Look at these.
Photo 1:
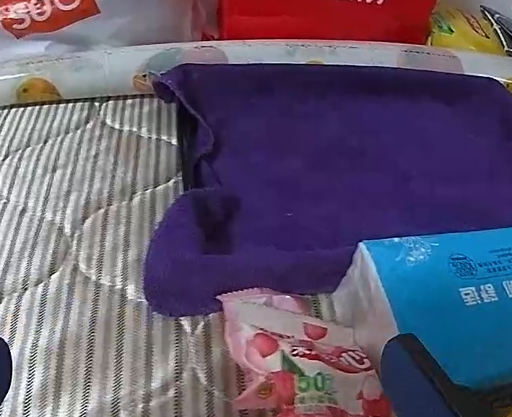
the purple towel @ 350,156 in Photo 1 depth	13.3 inches.
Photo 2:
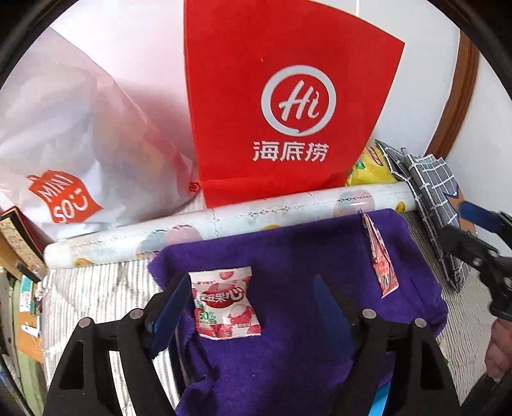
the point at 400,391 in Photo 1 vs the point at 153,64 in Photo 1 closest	The point at 400,391 in Photo 1.
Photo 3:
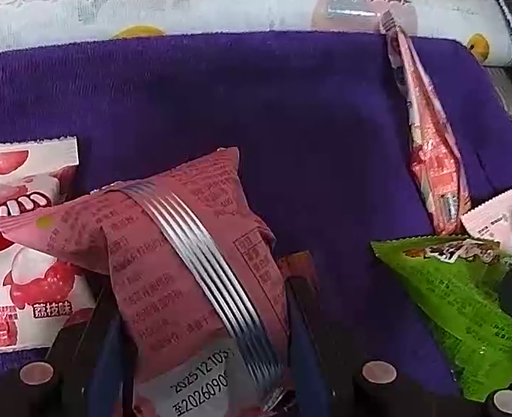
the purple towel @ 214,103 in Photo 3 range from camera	7.5 inches.
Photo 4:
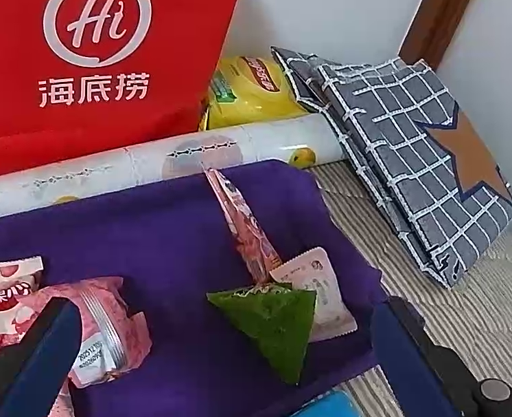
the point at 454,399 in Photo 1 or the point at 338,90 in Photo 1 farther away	The point at 338,90 in Photo 1.
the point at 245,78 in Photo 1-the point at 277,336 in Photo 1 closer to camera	The point at 277,336 in Photo 1.
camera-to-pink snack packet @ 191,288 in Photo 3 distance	3.9 inches.
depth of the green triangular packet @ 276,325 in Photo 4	11.1 inches.
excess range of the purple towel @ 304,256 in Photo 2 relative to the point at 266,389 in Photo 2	3.6 inches.
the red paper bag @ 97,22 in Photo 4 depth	10.8 inches.
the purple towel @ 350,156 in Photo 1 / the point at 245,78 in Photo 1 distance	4.3 inches.
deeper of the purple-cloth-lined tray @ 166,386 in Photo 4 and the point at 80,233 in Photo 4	The point at 80,233 in Photo 4.
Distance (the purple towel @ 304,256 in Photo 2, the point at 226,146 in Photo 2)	6.1 inches.
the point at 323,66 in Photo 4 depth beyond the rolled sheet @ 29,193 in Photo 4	6.2 inches.
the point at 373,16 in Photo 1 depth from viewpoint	16.3 inches.
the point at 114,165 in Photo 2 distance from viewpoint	5.8 inches.
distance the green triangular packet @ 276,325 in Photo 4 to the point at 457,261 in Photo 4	9.4 inches.
